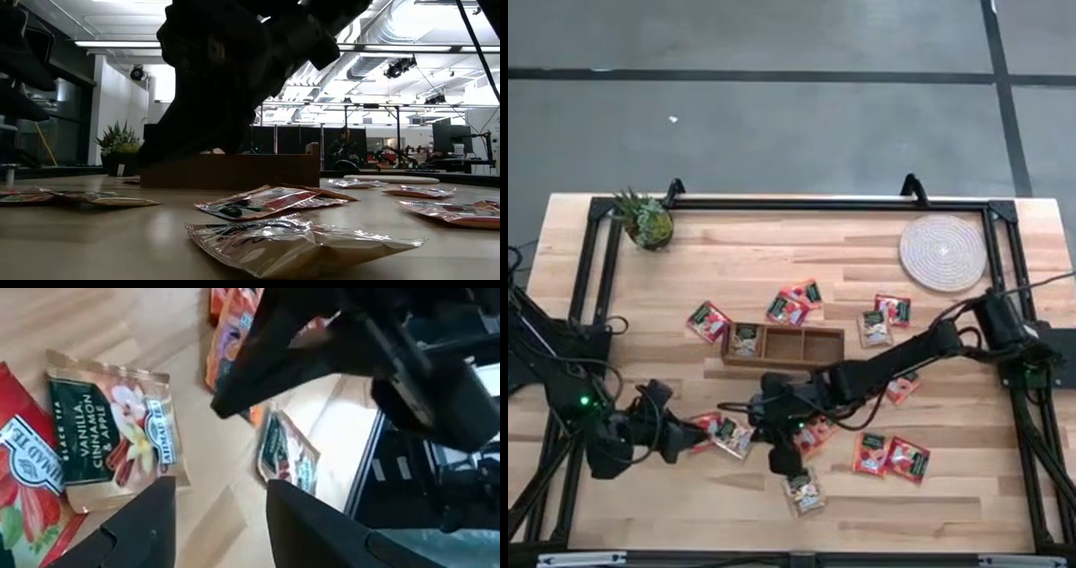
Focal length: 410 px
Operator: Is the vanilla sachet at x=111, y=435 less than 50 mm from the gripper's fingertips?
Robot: nope
